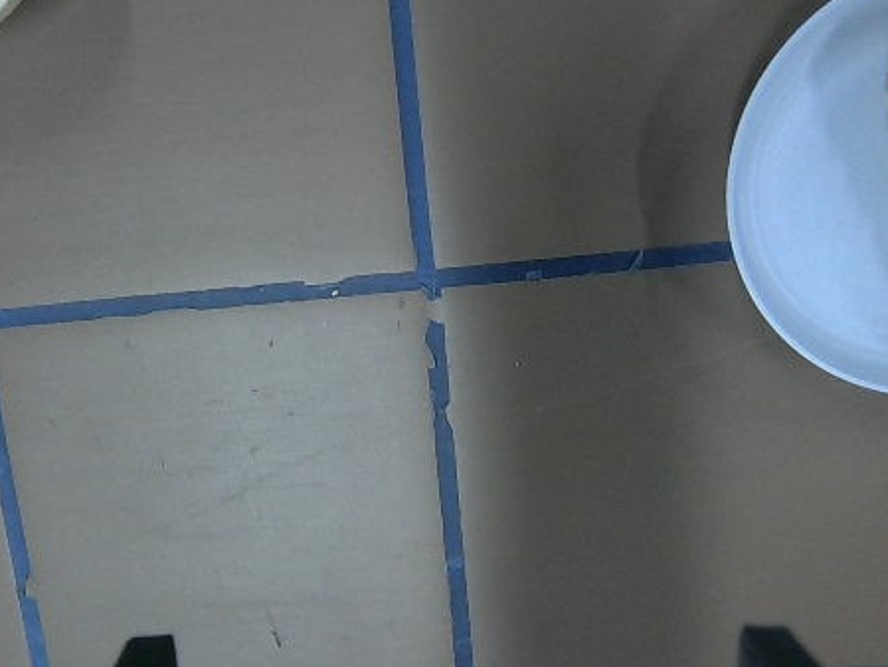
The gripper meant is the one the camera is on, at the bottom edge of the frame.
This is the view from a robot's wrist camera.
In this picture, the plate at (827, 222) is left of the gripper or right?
right

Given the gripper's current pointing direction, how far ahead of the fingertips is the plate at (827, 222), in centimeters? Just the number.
29.6

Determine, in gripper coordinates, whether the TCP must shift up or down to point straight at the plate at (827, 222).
up

